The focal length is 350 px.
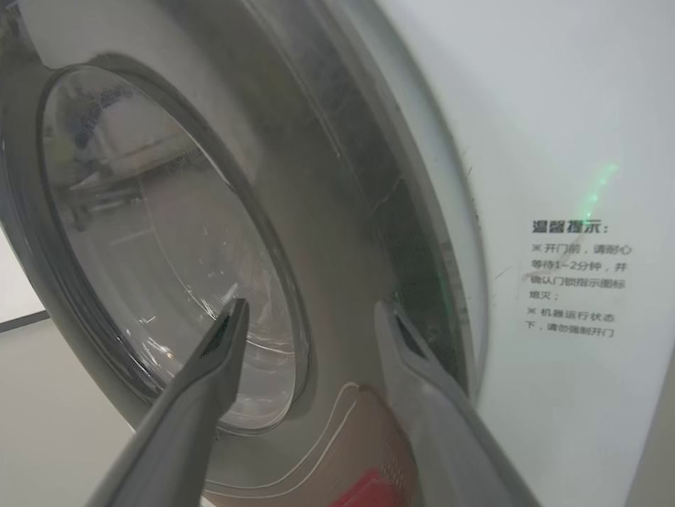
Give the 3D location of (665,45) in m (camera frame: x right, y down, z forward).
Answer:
(0.081, -0.051, 0.089)

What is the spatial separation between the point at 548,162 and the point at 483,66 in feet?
0.114

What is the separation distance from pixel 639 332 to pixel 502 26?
0.104m

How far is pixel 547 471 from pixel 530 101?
0.151m

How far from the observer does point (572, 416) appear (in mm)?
140

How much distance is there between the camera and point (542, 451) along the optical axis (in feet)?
0.502

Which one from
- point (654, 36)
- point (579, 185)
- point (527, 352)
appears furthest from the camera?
point (527, 352)

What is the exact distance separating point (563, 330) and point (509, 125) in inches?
2.88

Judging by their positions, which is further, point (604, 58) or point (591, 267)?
point (591, 267)

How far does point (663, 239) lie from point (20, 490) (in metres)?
0.973

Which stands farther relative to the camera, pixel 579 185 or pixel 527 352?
pixel 527 352

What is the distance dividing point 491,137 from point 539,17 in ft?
0.108

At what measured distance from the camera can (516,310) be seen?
0.439ft

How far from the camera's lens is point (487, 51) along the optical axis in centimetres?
10.6

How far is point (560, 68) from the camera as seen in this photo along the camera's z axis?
10.0 cm

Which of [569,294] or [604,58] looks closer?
[604,58]

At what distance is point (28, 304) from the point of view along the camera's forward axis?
115.2cm

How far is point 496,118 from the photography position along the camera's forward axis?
112 mm

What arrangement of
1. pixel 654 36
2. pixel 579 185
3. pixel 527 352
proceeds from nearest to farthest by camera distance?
pixel 654 36, pixel 579 185, pixel 527 352

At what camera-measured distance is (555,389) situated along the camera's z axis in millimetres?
139

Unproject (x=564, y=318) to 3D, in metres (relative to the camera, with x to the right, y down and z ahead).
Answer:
(0.078, 0.022, 0.127)

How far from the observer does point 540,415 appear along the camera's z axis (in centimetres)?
14.6

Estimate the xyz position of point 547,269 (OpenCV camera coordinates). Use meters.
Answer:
(0.070, 0.005, 0.123)
